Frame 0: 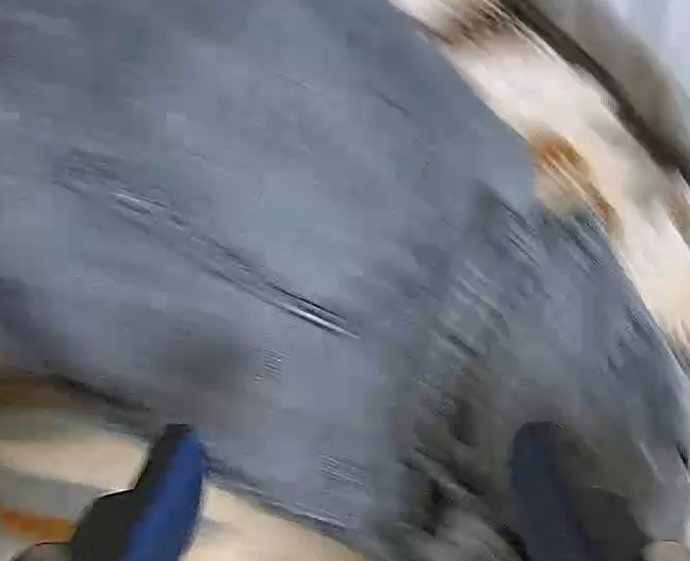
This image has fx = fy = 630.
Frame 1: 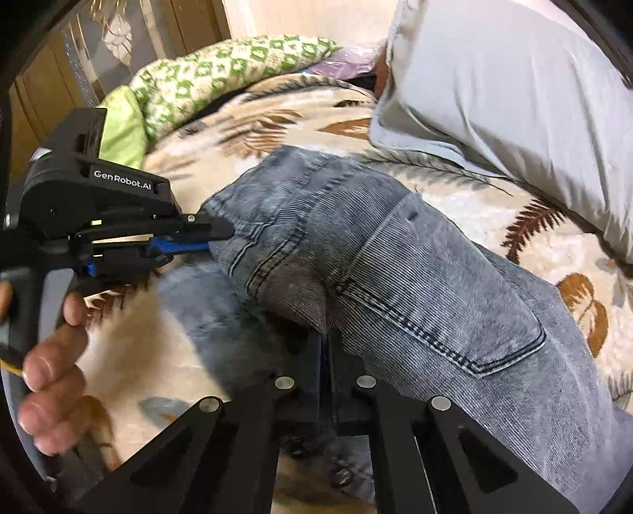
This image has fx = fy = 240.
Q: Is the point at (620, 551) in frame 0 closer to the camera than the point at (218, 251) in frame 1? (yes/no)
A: Yes.
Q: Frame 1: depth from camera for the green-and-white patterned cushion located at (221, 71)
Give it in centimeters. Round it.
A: 36 cm.
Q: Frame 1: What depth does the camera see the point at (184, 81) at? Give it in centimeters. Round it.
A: 35 cm.
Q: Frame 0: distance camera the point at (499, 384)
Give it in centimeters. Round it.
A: 19 cm.
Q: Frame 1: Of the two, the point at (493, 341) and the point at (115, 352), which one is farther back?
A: The point at (115, 352).
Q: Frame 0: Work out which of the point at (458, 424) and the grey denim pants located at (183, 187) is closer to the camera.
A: The grey denim pants located at (183, 187).
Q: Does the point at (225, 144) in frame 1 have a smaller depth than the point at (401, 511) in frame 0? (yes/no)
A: No.
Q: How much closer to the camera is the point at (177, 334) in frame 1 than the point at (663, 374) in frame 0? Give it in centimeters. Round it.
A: 7 cm.
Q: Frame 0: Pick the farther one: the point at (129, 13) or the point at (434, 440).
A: The point at (434, 440).
